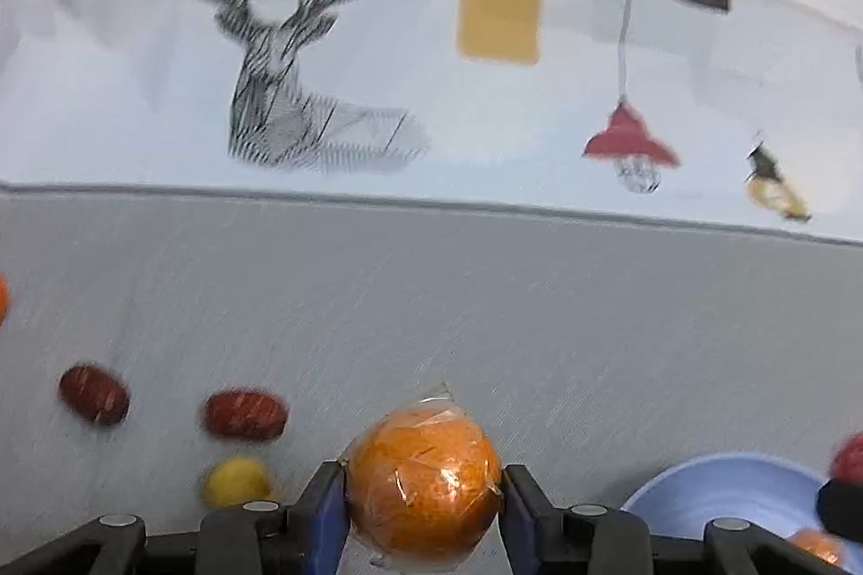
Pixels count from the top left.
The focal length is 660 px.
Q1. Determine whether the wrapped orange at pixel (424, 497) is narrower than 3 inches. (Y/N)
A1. Y

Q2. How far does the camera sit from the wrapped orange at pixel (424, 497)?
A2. ~5.2 inches

